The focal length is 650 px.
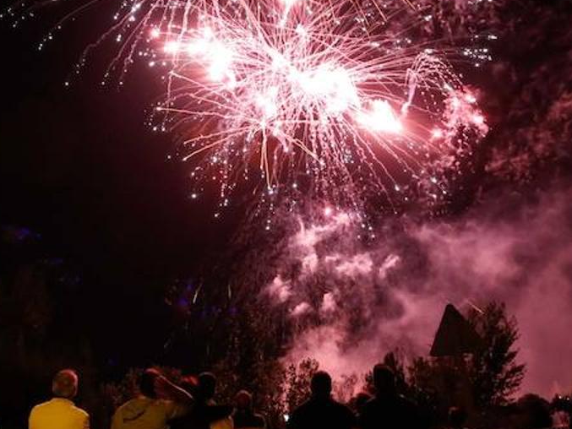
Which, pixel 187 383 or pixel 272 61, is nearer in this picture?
pixel 187 383

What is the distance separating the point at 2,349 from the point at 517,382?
2864 centimetres

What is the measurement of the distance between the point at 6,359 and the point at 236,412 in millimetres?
19006

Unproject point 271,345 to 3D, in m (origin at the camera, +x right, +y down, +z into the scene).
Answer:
(-0.86, 6.62, 33.33)

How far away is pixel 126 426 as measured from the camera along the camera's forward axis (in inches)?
199

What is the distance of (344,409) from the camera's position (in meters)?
5.10

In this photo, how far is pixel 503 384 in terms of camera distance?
38723mm

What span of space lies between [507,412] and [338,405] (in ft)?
122

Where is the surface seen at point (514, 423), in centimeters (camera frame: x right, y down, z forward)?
(1193, 1104, 3689)

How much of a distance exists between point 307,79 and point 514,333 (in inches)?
1142

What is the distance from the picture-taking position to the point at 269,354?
1311 inches

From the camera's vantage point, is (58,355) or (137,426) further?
(58,355)

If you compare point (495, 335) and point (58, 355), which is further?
point (495, 335)

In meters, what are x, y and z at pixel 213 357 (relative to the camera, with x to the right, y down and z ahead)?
(-3.66, 6.99, 31.94)

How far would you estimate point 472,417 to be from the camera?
8.18 metres

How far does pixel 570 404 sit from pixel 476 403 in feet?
33.3

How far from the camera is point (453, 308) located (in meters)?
8.21

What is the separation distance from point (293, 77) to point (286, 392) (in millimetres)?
23062

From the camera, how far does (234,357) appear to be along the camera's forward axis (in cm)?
3174

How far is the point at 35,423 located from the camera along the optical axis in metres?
5.02

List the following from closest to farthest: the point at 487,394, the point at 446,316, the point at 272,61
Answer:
the point at 446,316 → the point at 272,61 → the point at 487,394

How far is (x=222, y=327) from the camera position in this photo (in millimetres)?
32526

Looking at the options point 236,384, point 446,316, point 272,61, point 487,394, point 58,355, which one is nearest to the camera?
point 446,316
